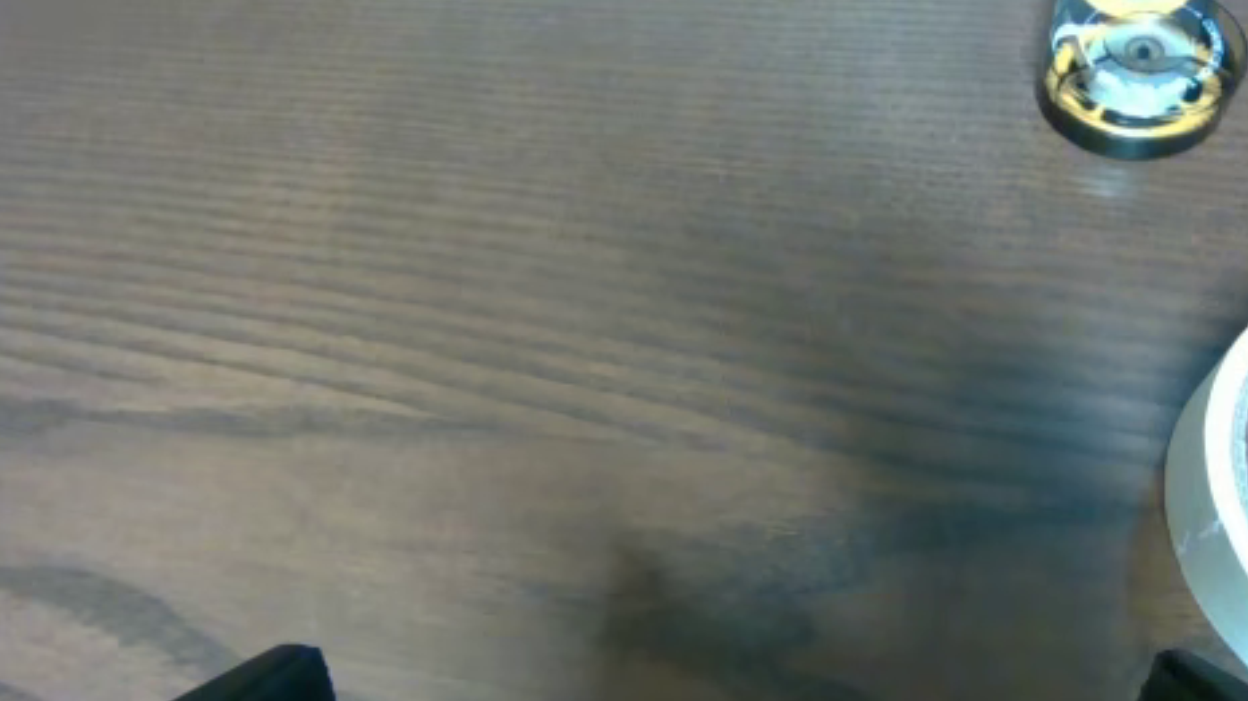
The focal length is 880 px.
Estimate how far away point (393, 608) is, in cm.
18.9
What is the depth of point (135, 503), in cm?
20.9
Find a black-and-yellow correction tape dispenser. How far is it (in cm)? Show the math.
Pixel: (1144, 41)
Edge pixels: (1052, 16), (1245, 60)
Size in the image = √((1245 - 1052)² + (60 - 16)²) = 198 px
Physical size ≈ 4.8 cm
Depth = focal length × physical size / size in the image = 880 × 4.8 / 198 = 21.3 cm
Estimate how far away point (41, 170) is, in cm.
26.4
